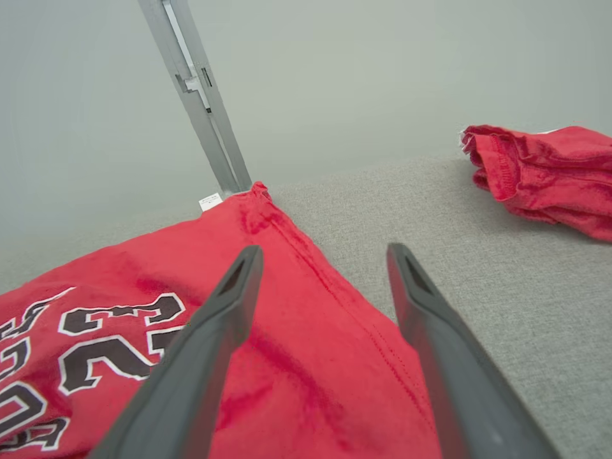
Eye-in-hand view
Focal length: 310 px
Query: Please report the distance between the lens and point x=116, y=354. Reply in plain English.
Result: 20.6 cm from the camera.
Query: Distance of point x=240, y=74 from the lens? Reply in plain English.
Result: Depth: 61.7 cm.
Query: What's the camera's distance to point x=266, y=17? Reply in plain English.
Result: Around 56.0 cm.
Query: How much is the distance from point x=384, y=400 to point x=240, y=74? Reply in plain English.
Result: Around 62.5 cm.
